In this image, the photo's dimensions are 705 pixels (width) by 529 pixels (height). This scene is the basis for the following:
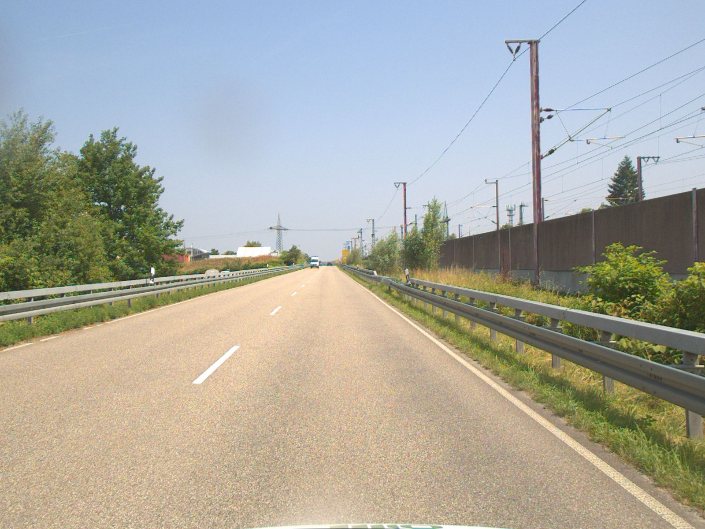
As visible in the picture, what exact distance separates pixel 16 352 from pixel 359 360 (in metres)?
5.99

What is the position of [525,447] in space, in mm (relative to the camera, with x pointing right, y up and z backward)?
(1481, -1494, -6110)

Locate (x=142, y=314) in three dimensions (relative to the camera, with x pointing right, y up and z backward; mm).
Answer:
(-6238, -1434, -21123)

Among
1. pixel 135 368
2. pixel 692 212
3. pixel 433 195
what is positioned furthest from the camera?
pixel 433 195

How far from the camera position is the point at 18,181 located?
21.2 m

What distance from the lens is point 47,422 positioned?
6805 mm

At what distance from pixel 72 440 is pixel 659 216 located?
19619 mm

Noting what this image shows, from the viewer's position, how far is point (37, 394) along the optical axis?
8.17 metres

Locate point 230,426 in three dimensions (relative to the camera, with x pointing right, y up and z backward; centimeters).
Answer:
(-116, -146, -673)

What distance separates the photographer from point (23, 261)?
2098cm

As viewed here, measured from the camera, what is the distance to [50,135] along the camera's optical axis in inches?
885

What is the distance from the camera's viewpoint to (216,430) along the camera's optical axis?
662cm

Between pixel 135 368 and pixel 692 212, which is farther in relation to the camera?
pixel 692 212

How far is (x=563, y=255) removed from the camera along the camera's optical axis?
30601 millimetres

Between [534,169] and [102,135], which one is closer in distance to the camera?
[534,169]

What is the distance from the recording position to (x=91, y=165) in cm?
3548

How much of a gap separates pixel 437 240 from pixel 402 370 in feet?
138

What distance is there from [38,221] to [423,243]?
32521 millimetres

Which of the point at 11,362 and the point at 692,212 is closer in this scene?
the point at 11,362

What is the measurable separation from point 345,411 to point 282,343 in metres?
6.29

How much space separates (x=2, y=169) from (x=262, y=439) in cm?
1877

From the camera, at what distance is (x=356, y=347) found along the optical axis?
42.7ft

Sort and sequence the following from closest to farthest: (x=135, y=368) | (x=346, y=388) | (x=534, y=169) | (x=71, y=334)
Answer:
(x=346, y=388) < (x=135, y=368) < (x=71, y=334) < (x=534, y=169)
